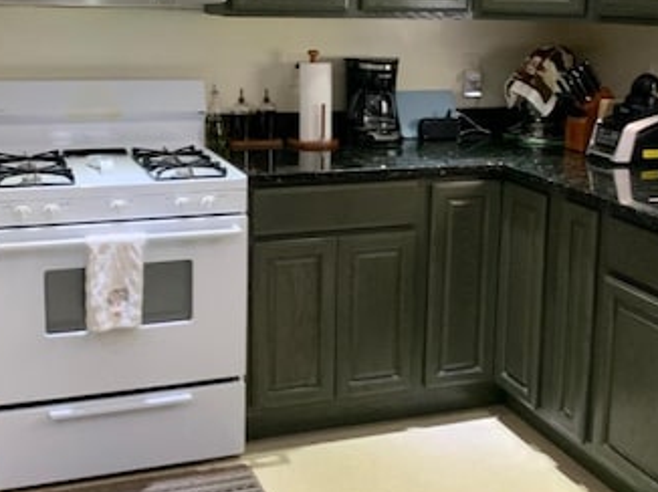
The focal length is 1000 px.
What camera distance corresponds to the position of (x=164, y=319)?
303 cm

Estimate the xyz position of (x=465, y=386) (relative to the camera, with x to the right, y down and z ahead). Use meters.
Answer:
(0.47, 0.48, 3.49)

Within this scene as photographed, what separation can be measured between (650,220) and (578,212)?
35 cm

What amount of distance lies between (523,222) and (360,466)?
0.92 metres

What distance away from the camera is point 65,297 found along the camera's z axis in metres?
2.91

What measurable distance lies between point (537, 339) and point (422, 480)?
575 millimetres

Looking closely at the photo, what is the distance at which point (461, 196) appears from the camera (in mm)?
3283

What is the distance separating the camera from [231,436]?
319 cm

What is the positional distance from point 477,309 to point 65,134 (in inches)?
59.1

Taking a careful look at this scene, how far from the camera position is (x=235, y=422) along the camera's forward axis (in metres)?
3.18

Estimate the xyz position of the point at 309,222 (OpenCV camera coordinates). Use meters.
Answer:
(-0.06, -0.07, 3.13)

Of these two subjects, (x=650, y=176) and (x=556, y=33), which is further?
(x=556, y=33)

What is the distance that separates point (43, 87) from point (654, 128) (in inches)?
79.9

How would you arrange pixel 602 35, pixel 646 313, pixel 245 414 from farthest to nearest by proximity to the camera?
pixel 602 35 > pixel 245 414 > pixel 646 313

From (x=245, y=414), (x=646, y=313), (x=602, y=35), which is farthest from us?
(x=602, y=35)

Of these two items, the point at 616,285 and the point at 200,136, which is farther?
the point at 200,136

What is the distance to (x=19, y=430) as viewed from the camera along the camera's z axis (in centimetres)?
295

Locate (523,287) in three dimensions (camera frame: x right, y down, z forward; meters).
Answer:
(0.63, 0.13, 3.25)

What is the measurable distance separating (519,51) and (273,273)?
149cm

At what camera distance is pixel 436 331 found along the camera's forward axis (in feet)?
11.1

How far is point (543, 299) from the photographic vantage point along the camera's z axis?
3157mm

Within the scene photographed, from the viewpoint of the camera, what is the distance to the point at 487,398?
3563 millimetres
